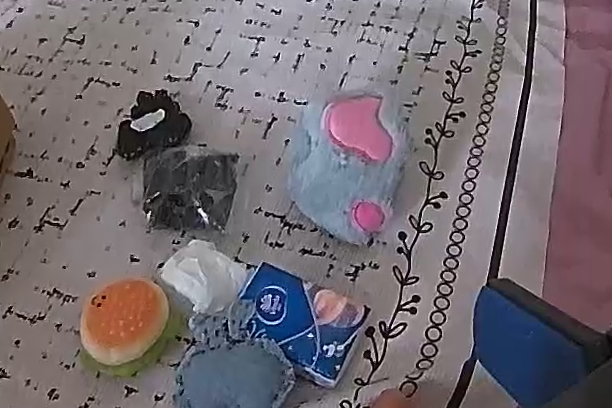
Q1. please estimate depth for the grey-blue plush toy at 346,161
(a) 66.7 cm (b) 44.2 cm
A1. (b)

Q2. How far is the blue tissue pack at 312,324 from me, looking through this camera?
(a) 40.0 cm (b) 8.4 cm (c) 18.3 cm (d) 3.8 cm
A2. (a)

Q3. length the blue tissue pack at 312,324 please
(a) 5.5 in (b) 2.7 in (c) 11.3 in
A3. (b)

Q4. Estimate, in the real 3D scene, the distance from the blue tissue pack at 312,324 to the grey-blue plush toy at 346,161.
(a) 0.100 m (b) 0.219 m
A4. (a)

